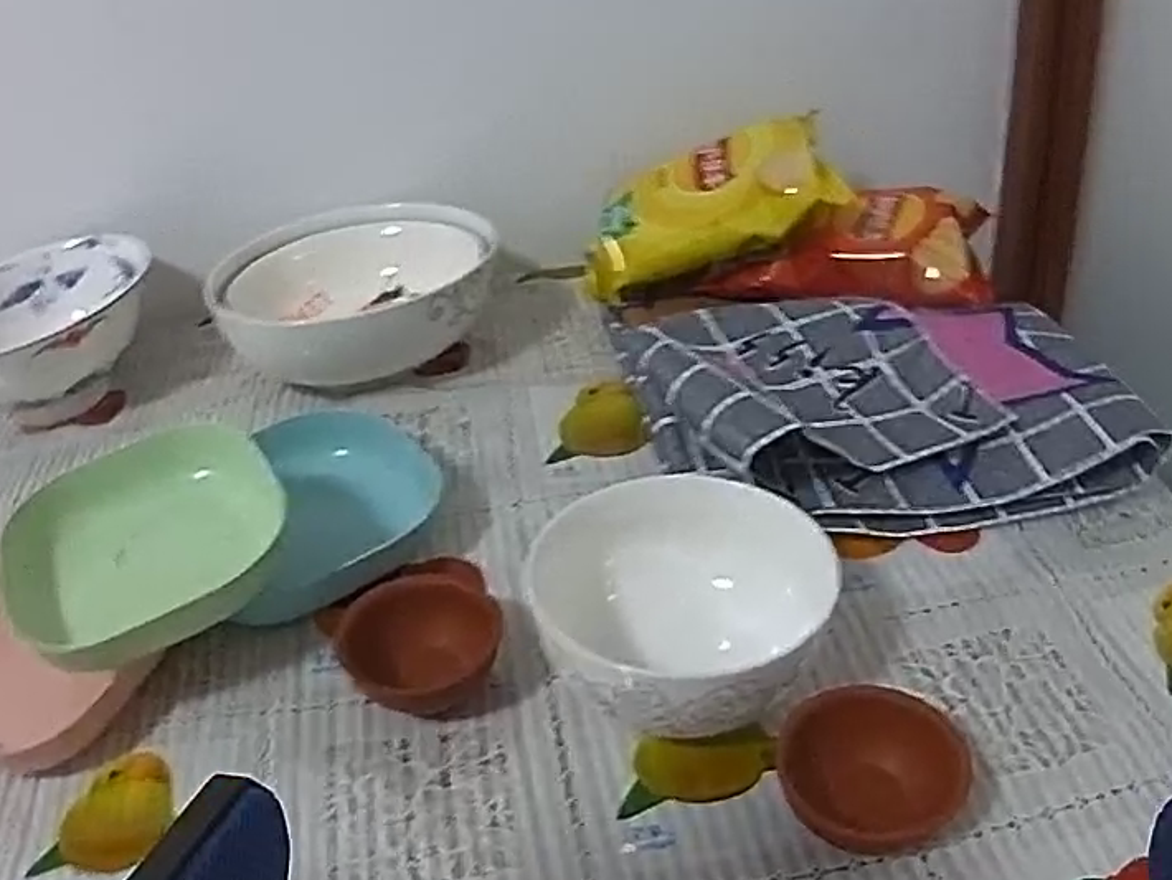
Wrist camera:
1. How much does the grey checked cloth near (887,420) measure along its longest side?
27.4 cm
2. From the grey checked cloth near (887,420), how far is the blue plate near (365,486)?
28.3 cm
3. Roughly how far is the white bowl near (685,598) from the green plate near (144,545) in the actual scene?
26.4 cm
